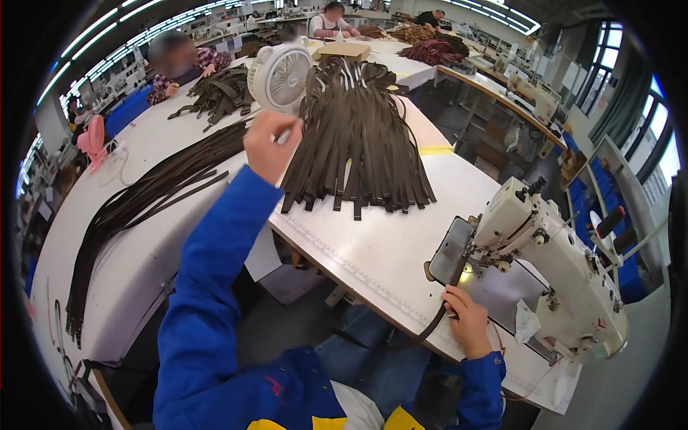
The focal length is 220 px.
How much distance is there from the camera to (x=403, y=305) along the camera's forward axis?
0.379 m

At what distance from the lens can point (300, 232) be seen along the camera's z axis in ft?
1.442

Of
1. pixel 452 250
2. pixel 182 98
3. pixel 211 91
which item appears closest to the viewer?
pixel 452 250

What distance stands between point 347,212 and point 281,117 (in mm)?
262

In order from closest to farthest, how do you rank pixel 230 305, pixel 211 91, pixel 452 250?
1. pixel 230 305
2. pixel 452 250
3. pixel 211 91

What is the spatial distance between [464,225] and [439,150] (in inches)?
10.22

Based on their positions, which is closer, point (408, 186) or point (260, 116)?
point (260, 116)

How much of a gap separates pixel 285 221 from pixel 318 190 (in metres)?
0.097

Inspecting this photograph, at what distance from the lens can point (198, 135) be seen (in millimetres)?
606

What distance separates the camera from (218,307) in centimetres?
24.0

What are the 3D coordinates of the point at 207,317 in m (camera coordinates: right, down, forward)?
(-0.180, 0.115, 0.211)

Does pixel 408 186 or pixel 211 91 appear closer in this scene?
pixel 408 186

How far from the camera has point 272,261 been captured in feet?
2.171

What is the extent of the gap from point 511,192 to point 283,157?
33.0cm

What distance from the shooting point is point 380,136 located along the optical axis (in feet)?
1.865

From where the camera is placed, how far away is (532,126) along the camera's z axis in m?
1.209

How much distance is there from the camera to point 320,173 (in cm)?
48.8

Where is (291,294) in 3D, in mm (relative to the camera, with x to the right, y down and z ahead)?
(-281, 324, 954)

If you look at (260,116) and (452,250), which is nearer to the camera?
(260,116)

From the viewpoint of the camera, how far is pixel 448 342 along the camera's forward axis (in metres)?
0.343

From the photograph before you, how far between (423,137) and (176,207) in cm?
82.7

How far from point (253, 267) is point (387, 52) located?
171.5 centimetres

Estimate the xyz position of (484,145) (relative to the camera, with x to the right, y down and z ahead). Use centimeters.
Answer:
(132.5, -79.8, 181.0)
